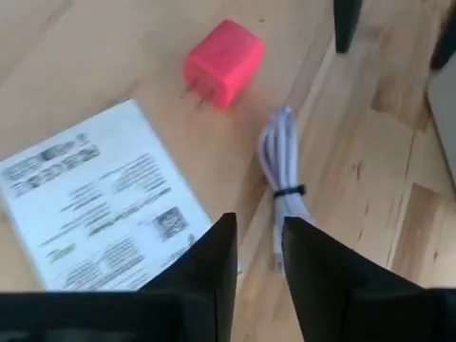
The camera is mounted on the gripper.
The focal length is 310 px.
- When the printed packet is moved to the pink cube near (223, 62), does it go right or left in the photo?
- right
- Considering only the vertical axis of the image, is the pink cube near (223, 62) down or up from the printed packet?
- up
